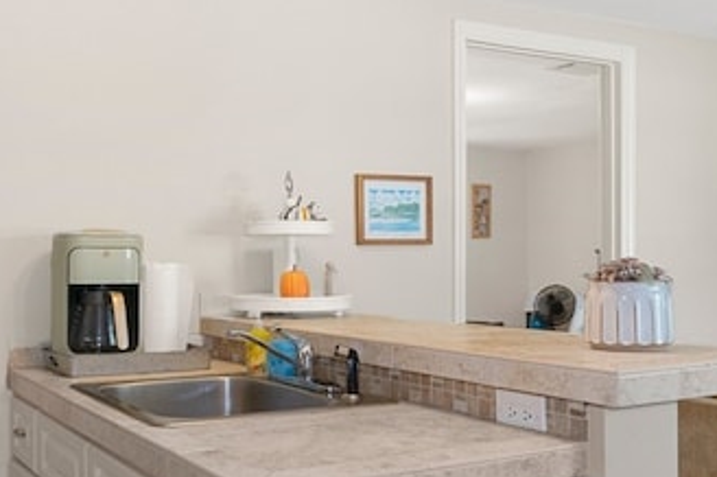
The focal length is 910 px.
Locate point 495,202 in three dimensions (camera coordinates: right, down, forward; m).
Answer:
(1.23, -0.32, 8.46)

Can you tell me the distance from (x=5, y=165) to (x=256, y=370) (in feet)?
3.37

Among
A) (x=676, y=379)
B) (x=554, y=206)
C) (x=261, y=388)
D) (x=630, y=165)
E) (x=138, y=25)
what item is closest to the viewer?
(x=676, y=379)

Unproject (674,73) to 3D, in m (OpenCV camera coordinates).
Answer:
(1.48, -0.77, 4.45)

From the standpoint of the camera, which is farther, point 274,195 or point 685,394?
point 274,195

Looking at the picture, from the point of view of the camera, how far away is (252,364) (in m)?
2.61

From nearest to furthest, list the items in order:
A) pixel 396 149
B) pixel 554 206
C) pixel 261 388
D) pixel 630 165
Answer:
pixel 261 388 < pixel 396 149 < pixel 630 165 < pixel 554 206

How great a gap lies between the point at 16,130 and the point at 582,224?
6.15 meters

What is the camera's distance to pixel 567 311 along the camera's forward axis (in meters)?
5.36

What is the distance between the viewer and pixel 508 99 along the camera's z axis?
6364 millimetres

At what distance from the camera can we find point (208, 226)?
10.3 ft

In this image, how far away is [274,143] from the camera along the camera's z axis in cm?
329

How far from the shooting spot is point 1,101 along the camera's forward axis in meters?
2.78

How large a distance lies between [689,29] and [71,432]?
348cm

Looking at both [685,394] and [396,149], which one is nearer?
[685,394]

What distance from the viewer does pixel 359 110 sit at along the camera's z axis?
11.4ft

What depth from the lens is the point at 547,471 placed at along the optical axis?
161 cm

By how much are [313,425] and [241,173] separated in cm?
154

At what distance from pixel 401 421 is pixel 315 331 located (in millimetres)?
633

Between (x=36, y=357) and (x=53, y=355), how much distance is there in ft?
0.45

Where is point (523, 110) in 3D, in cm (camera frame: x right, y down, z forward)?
(119, -92, 676)

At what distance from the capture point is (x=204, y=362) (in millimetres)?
2786

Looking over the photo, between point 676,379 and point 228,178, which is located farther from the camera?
point 228,178
